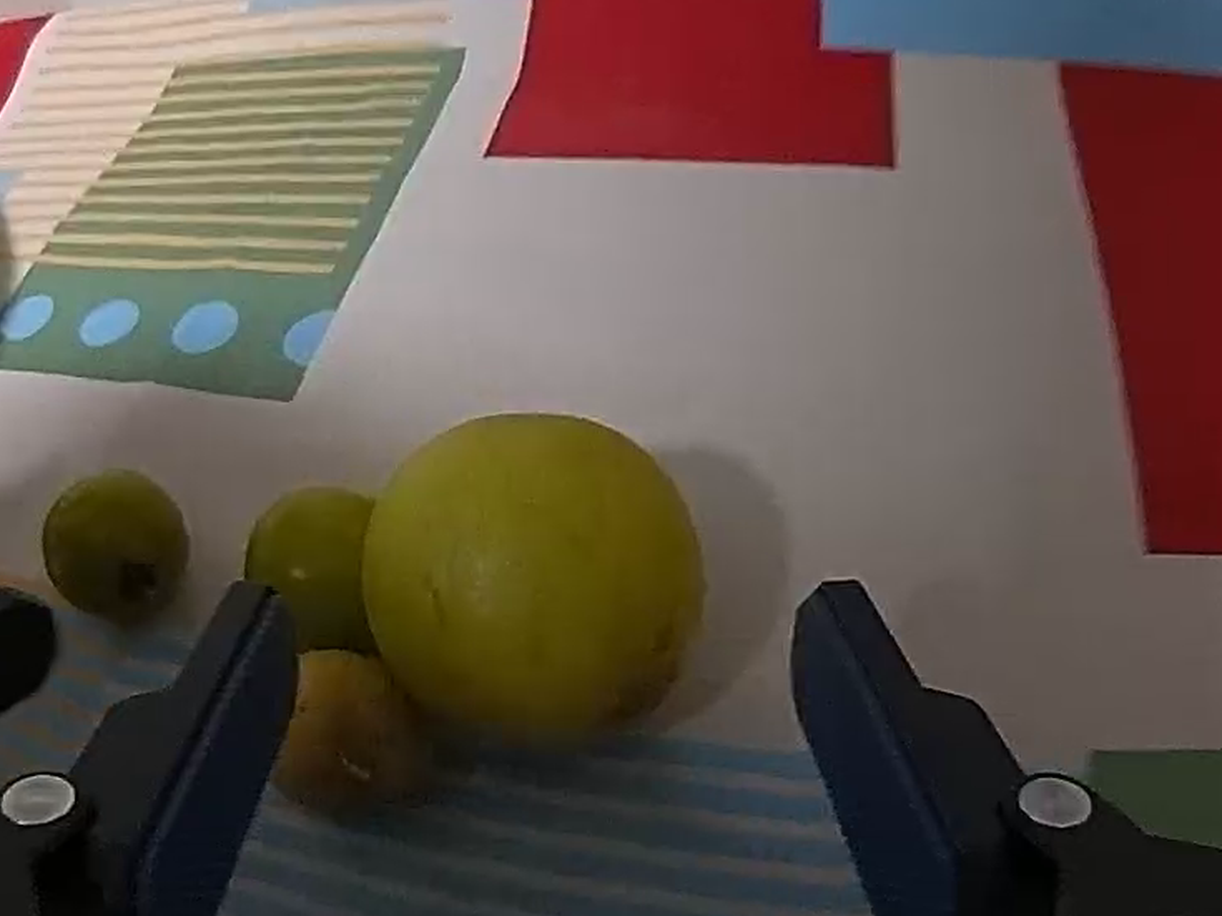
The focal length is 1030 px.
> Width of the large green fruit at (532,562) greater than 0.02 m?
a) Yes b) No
a) Yes
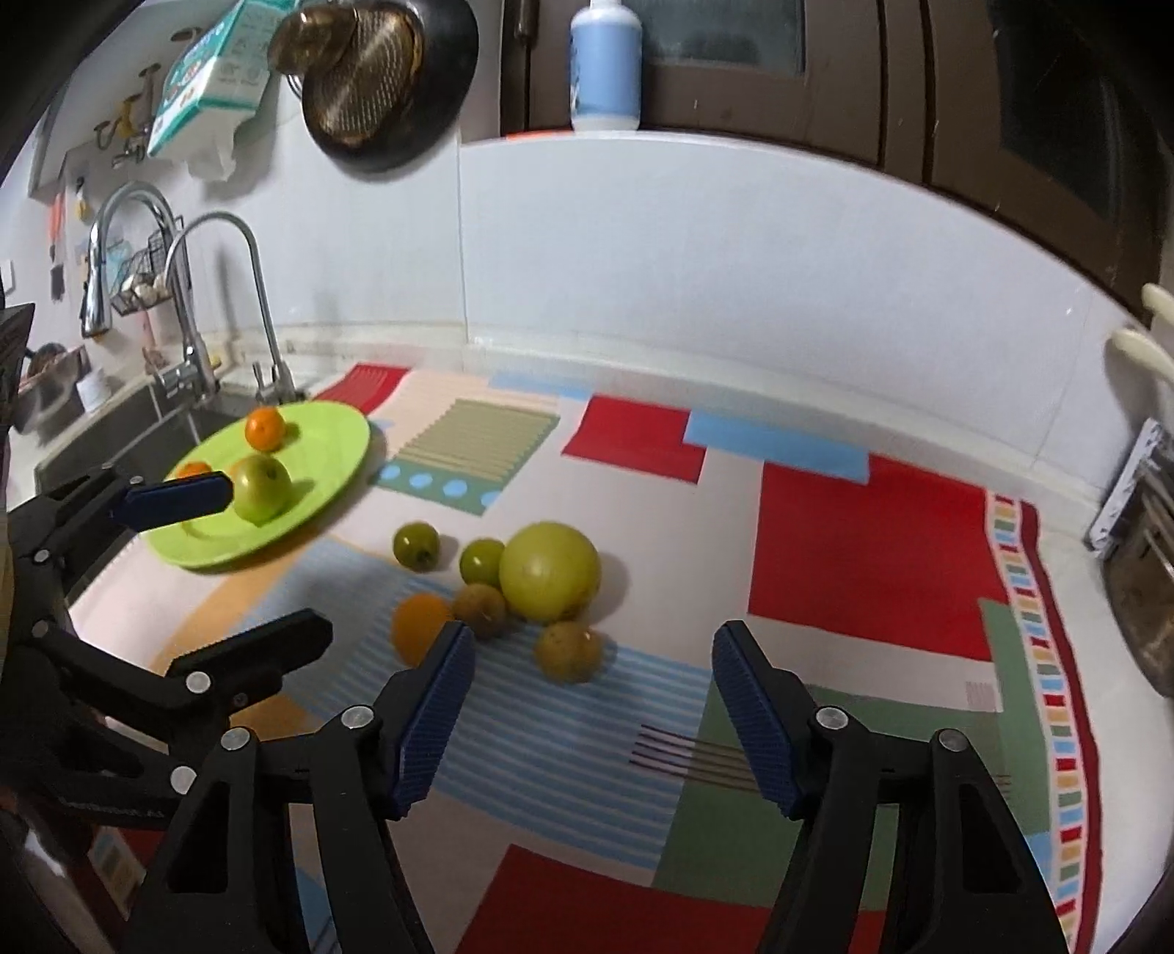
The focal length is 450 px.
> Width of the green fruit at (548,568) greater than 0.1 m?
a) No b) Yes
a) No
